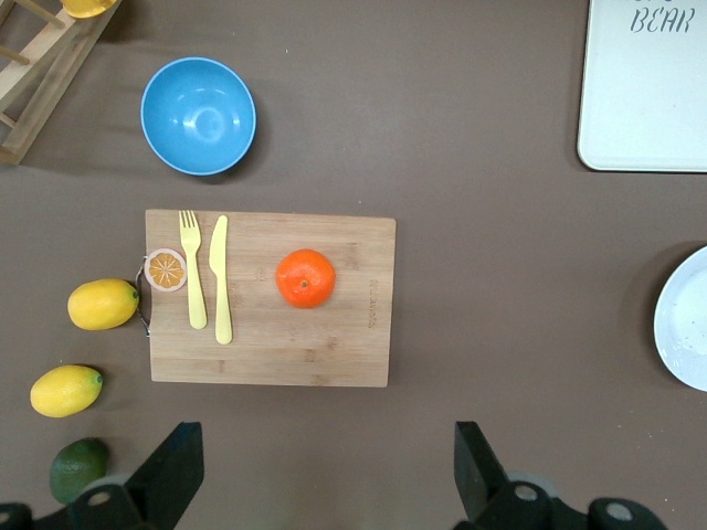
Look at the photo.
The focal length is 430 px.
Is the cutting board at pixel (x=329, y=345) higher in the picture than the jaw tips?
Yes

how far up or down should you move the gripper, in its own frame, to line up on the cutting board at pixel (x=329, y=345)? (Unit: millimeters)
Down: 80 mm

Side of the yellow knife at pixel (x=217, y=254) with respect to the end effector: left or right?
Left

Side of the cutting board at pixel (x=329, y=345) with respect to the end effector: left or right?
Left

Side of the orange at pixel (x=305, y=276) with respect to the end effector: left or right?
Left

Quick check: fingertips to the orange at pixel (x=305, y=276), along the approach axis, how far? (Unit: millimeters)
361 mm

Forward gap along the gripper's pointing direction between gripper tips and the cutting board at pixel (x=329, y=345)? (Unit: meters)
0.425 m

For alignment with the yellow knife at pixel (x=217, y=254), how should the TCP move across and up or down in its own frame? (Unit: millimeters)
Left: 176 mm / up: 47 mm

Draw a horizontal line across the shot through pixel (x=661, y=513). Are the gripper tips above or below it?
Above

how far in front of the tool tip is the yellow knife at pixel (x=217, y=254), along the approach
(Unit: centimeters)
40.7 cm

